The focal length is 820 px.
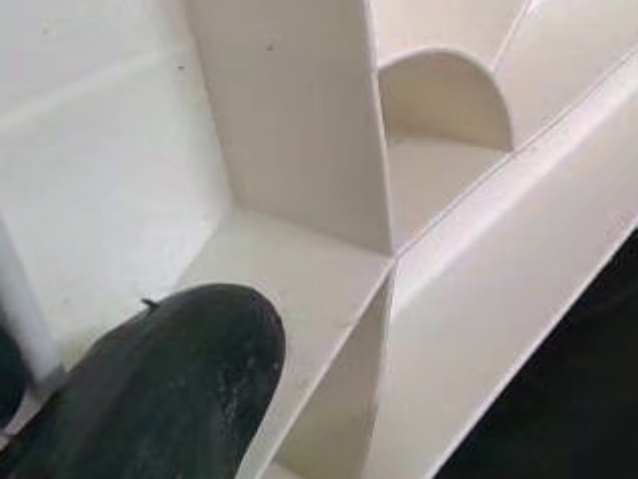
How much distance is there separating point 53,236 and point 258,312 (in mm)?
28

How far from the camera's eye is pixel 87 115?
0.347ft

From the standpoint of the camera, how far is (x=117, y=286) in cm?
11.2

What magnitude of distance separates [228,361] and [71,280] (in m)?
0.030

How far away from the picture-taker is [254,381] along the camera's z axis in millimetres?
91

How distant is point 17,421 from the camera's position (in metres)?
0.087

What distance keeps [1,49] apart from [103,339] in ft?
0.118

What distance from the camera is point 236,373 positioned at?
8.7cm

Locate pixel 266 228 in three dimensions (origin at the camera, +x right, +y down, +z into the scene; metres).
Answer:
(-0.007, -0.002, 0.126)

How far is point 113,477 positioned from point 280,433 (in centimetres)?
4.1

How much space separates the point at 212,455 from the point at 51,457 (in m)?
0.019

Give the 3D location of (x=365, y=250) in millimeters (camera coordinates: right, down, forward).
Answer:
(7, 2, 124)

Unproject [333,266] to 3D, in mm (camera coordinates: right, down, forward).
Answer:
(2, 4, 122)

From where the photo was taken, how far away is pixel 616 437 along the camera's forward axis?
20.9cm

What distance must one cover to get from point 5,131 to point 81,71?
0.013 m

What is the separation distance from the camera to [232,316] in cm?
8.9

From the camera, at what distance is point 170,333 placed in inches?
3.19

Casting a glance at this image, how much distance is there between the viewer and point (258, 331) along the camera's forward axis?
0.093 m
